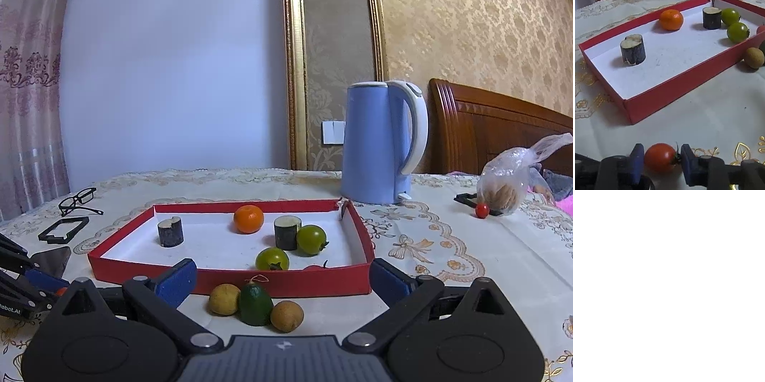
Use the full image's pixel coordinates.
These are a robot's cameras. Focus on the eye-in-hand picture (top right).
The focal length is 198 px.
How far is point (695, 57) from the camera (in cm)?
27.7
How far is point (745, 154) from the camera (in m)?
0.162
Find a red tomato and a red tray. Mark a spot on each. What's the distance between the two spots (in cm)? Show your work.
Red tomato: at (660, 157), depth ~ 14.2 cm
Red tray: at (674, 89), depth ~ 20.7 cm
Gap across the image ~ 5.5 cm
Depth gap = 20.7 - 14.2 = 6.5 cm
Total distance = sqrt(gap across the image**2 + depth gap**2) = sqrt(5.5**2 + 6.5**2) = 8.5 cm
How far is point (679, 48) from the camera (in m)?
0.301
